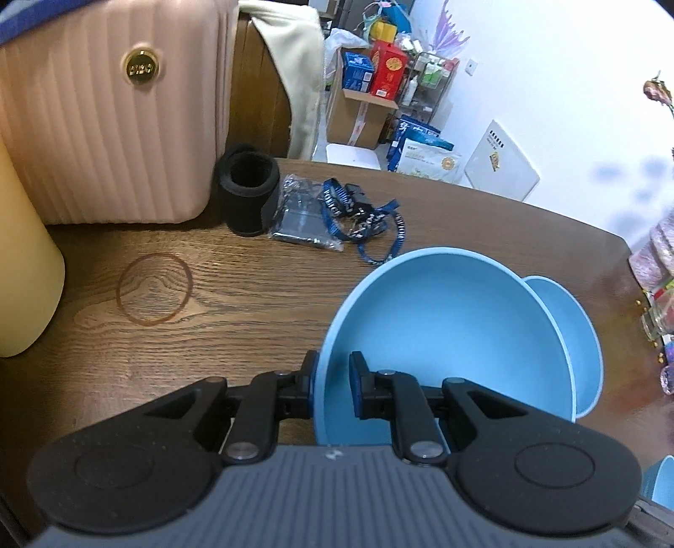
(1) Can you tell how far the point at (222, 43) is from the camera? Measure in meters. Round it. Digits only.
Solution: 0.19
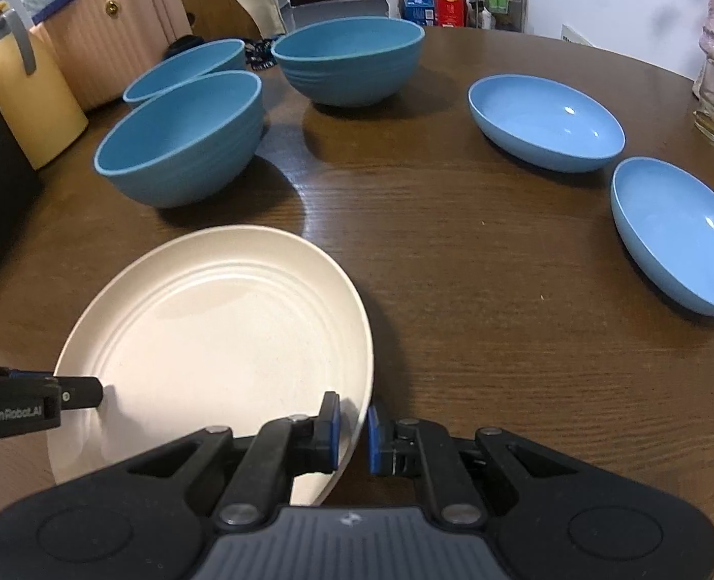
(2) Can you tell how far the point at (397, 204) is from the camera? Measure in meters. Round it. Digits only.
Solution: 0.27
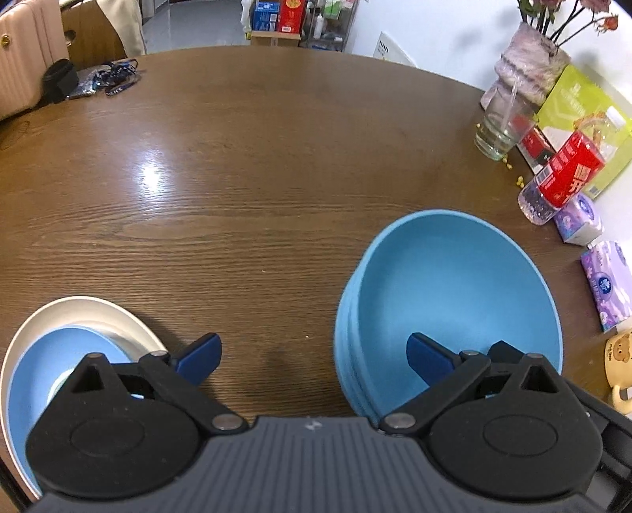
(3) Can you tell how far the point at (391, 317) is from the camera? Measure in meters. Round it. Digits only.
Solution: 0.19
